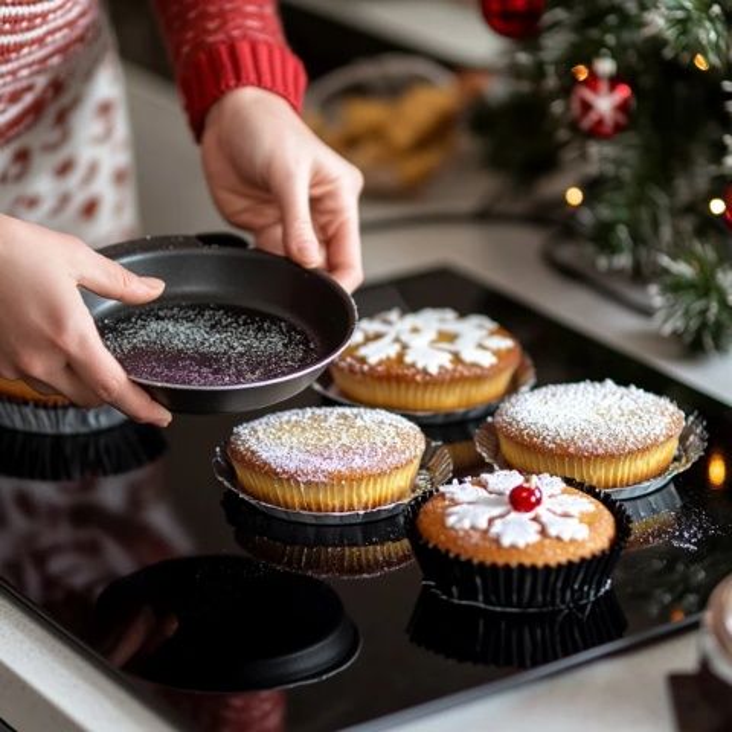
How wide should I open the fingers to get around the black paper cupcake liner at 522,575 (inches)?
4.0 inches
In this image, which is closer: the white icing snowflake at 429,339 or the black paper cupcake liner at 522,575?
The black paper cupcake liner
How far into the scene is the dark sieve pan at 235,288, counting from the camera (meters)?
1.521 meters
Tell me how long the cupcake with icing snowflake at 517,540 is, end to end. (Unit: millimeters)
113 millimeters
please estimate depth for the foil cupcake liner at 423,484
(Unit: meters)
1.488 meters
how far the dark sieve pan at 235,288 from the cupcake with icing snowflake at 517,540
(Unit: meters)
0.276 meters
